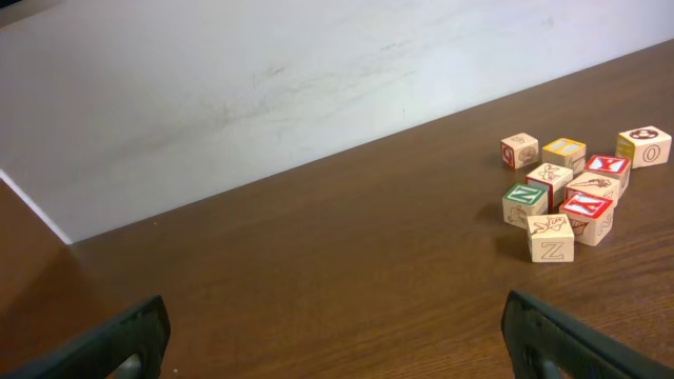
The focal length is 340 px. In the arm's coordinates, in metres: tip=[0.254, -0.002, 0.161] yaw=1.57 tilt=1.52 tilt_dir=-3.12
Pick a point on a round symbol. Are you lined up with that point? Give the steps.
Round symbol: at (642, 133)
Going straight down, the gripper lands: below the picture
Error right in the picture: about 0.285 m
Error up in the picture: about 0.267 m
Picture right, in the arm's axes = (cos(yaw), sin(yaw)) = (cos(1.57), sin(1.57)) = (0.001, 1.000)
Picture up, in the arm's axes = (-sin(yaw), cos(yaw)) = (-1.000, 0.001)
Move = error right * picture right + error up * picture up = 0.285 * (0.001, 1.000) + 0.267 * (-1.000, 0.001) = (-0.267, 0.285) m
Target = tip + move = (0.254, -0.002) + (-0.267, 0.285) = (-0.013, 0.283) m
Length of the move = sqrt((-0.267)^2 + 0.285^2) = 0.391 m
Lined up (within 0.02 m)? 0.391 >= 0.02, so no
